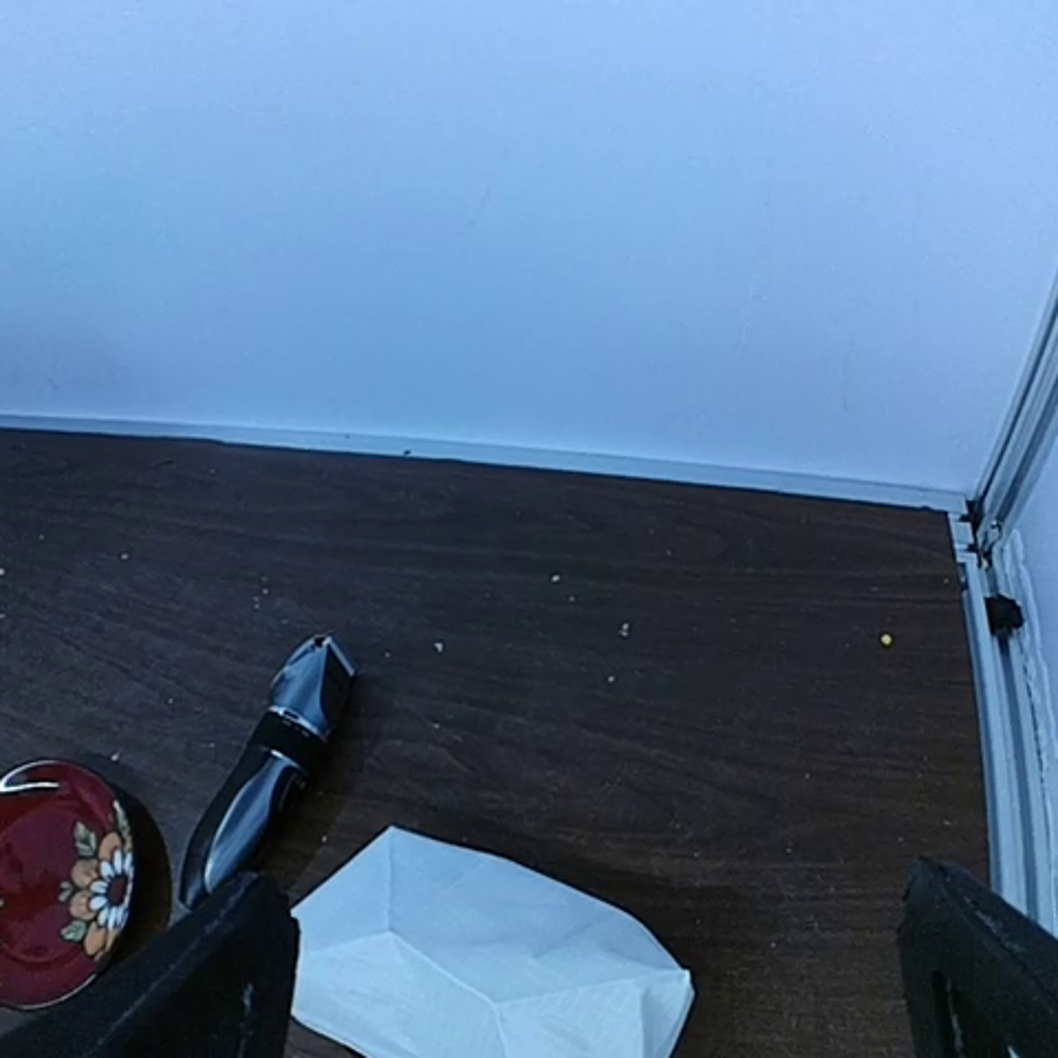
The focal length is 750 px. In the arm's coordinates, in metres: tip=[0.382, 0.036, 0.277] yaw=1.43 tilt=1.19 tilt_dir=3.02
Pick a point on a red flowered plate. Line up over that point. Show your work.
Red flowered plate: at (36, 871)
Going straight down, the gripper lands at: (613, 1045)
Error right in the picture ≈ -0.338 m
Error up in the picture ≈ 0.058 m
Picture right, in the arm's axes = (cos(yaw), sin(yaw)) = (cos(1.43), sin(1.43)) = (0.140, 0.990)
Picture up, in the arm's axes = (-sin(yaw), cos(yaw)) = (-0.990, 0.140)
Move = error right * picture right + error up * picture up = -0.338 * (0.140, 0.990) + 0.058 * (-0.990, 0.140) = (-0.105, -0.327) m
New position = tip + move = (0.382, 0.036) + (-0.105, -0.327) = (0.277, -0.291) m
Length of the move = sqrt((-0.105)^2 + (-0.327)^2) = 0.343 m
Lined up before the move (within 0.02 m)? 0.343 >= 0.02, so no
